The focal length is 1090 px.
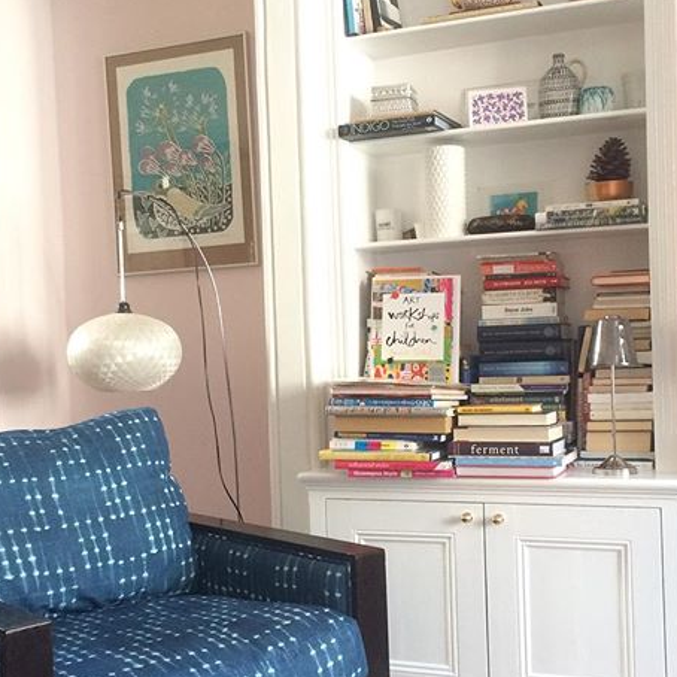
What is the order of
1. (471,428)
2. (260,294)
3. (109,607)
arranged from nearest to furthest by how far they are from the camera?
(109,607), (471,428), (260,294)

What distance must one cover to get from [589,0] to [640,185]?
49 centimetres

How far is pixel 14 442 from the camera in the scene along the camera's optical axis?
222 cm

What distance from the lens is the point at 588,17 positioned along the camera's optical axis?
279 centimetres

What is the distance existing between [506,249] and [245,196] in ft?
2.98

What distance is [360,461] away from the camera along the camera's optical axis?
263 cm

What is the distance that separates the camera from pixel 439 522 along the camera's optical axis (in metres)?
2.61

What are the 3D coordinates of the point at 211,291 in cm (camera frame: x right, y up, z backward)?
(-41, 15, -352)

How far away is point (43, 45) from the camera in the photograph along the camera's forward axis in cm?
373

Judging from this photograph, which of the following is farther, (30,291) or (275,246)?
(30,291)

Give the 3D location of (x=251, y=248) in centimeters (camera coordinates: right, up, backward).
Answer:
(-27, 28, -345)

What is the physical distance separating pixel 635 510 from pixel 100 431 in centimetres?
119

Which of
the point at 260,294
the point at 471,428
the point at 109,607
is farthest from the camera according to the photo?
the point at 260,294

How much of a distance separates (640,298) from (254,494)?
4.61 ft

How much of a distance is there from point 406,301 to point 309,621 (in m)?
1.12

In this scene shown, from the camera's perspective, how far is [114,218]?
3.68 meters

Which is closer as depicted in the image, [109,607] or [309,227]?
[109,607]

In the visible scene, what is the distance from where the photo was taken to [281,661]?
6.22 feet

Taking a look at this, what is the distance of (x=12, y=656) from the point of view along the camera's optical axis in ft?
5.16

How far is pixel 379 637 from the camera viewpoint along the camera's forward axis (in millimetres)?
2140

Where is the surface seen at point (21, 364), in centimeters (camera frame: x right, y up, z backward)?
(-104, -9, -357)

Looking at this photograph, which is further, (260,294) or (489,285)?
(260,294)

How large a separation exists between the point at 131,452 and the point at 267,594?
42 cm
